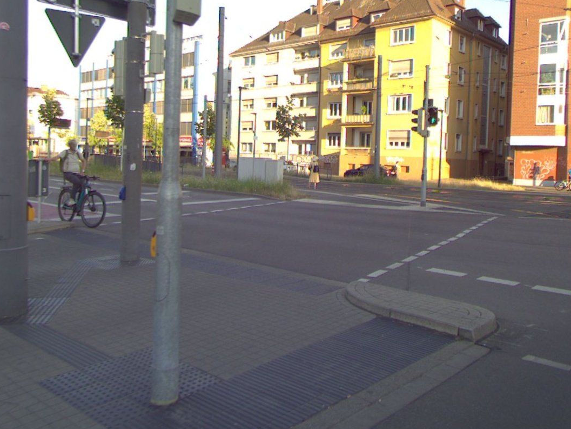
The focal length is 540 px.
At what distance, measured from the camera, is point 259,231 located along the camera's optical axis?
10.7 m

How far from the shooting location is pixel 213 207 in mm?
15602

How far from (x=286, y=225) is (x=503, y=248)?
177 inches

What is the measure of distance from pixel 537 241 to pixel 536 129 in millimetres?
38048

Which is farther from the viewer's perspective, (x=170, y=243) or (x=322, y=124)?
(x=322, y=124)

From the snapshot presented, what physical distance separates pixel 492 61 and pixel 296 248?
5742cm

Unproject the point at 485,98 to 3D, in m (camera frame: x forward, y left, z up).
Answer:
(58.73, -21.89, 12.23)

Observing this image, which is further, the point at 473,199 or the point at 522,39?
the point at 522,39

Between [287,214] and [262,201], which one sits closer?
[287,214]

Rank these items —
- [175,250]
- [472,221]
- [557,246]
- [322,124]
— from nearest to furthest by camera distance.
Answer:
1. [175,250]
2. [557,246]
3. [472,221]
4. [322,124]

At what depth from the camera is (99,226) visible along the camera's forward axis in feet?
36.0

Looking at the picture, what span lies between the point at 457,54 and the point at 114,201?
45.4m

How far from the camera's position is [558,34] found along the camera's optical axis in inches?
1843

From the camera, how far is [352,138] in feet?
194

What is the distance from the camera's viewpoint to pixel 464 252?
9.11 meters

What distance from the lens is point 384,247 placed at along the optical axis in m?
9.39

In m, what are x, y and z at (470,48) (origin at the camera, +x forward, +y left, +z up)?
(55.02, -19.04, 16.49)

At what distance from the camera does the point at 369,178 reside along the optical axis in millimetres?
36243

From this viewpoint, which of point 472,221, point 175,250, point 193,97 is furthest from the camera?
point 193,97

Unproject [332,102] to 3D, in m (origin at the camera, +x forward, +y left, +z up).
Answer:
(62.87, -5.50, 12.70)

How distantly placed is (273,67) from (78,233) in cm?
5904

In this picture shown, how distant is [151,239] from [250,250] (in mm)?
2026

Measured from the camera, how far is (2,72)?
4.76 metres
